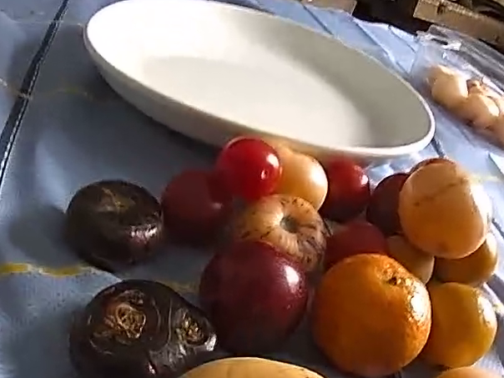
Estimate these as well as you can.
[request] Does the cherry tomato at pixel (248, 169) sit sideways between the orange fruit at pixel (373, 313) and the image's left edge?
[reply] yes
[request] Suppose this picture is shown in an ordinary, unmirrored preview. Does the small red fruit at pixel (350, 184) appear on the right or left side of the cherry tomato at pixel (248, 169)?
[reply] right
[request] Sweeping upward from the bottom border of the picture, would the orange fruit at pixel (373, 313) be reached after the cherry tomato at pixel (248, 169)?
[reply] no
